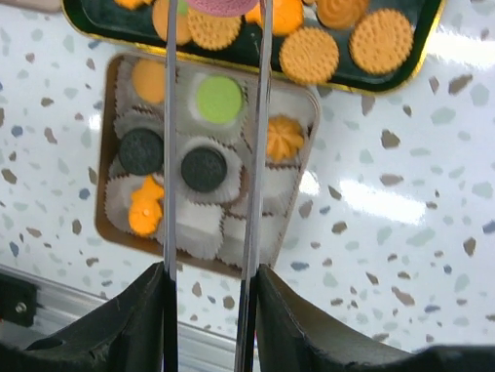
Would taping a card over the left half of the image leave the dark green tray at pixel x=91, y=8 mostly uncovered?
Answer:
No.
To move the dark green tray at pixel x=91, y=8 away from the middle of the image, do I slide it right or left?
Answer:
Left.
